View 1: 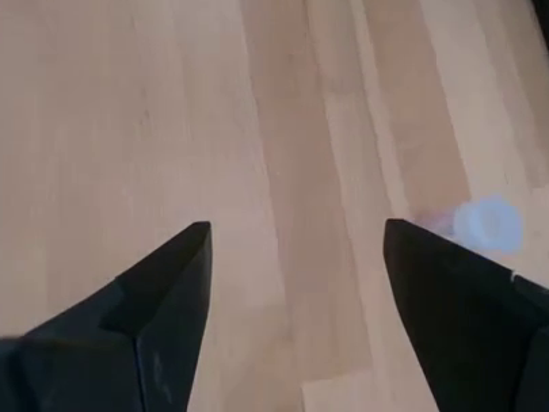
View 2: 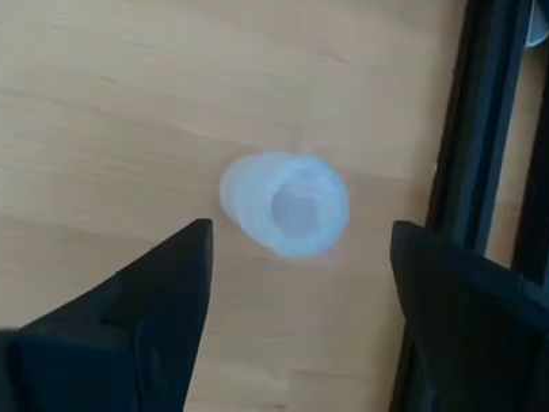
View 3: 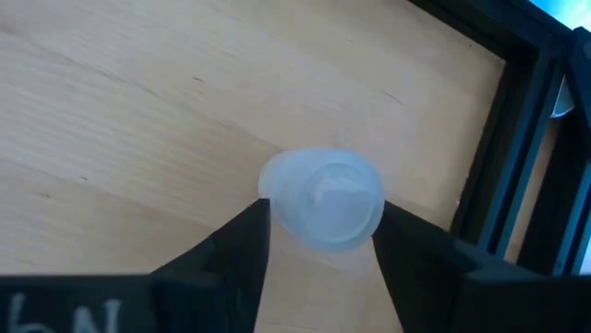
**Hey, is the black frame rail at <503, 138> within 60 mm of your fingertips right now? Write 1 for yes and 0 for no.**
0

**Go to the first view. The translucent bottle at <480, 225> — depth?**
It's roughly 242 mm from the lens.

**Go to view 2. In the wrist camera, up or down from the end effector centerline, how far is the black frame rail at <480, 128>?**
It's 2 mm up.

